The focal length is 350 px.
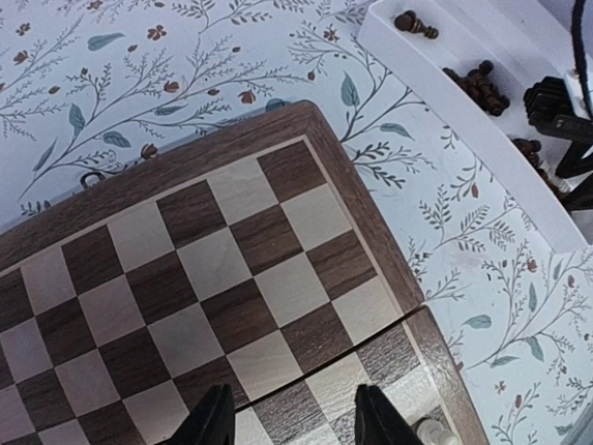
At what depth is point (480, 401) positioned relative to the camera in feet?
0.674

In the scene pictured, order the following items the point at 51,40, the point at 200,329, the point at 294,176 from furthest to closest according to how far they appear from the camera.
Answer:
the point at 51,40
the point at 294,176
the point at 200,329

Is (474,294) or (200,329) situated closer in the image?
(200,329)

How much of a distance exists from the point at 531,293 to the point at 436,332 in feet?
0.382

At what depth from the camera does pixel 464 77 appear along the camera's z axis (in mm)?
277

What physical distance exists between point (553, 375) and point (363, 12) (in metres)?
0.356

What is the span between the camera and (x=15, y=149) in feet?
0.643

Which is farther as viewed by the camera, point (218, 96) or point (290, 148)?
point (218, 96)

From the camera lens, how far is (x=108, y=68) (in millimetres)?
224

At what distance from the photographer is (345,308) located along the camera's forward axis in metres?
0.182

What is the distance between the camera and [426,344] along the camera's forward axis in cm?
18.4

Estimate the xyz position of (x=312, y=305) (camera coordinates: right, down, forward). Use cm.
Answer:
(0.8, 4.3, 18.0)

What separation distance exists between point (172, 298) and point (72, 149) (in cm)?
13.0

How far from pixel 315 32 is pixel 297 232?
17.8 centimetres

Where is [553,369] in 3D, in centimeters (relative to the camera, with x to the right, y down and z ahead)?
(21.2, 12.2, 22.1)

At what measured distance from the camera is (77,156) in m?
0.203

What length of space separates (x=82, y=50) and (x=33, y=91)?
5.1 cm

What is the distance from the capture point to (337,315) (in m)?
0.180

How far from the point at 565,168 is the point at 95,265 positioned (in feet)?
1.160

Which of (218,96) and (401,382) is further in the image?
(218,96)

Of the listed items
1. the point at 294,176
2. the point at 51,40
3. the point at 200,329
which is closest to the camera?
the point at 200,329

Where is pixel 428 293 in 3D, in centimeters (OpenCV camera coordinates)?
(8.8, 4.7, 22.0)

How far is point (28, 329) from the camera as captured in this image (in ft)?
0.488
